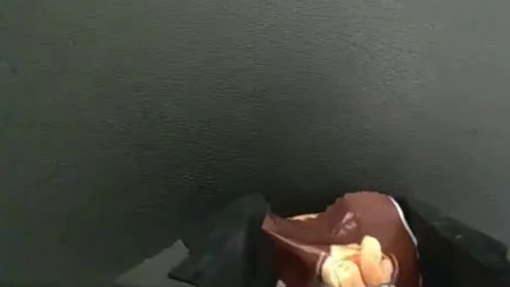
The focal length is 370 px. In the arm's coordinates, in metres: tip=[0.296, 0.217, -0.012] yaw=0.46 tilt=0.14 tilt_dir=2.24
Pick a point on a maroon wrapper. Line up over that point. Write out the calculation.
Maroon wrapper: at (345, 268)
Going straight down, the gripper lands at: (332, 207)
Gap right in the image ≈ 0.000 m
Gap up in the image ≈ 0.003 m
Image right, in the arm's axes = (cos(yaw), sin(yaw)) = (cos(0.46), sin(0.46)) = (0.896, 0.444)
Image up, in the arm's axes = (-sin(yaw), cos(yaw)) = (-0.444, 0.896)
Move = gap right * image right + gap up * image up = 0.000 * (0.896, 0.444) + 0.003 * (-0.444, 0.896) = (-0.001, 0.003) m
Target = tip + move = (0.296, 0.217) + (-0.001, 0.003) = (0.295, 0.220) m
Distance to move = sqrt((-0.001)^2 + 0.003^2) = 0.003 m
Lined up before moving (within 0.02 m)? 0.003 < 0.02, so yes
